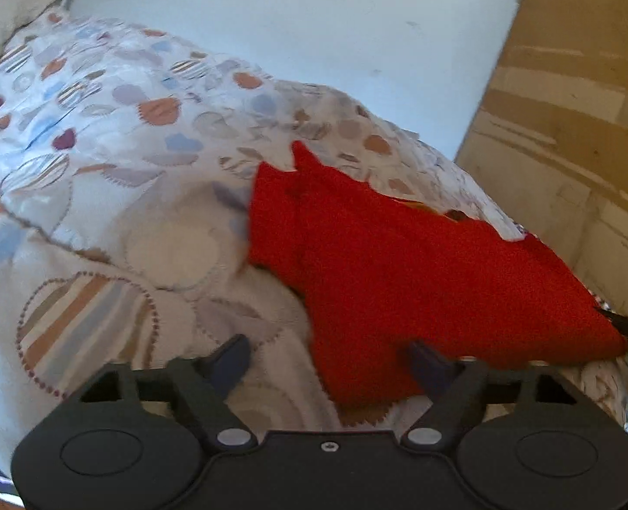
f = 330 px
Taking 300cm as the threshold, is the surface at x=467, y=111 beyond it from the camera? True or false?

False.

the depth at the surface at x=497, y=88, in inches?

53.5in.

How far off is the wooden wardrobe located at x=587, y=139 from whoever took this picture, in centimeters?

82.7cm.

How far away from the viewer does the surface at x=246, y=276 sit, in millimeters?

205mm.

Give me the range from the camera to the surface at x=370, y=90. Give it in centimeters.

142.8cm.

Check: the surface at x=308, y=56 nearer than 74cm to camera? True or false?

False.

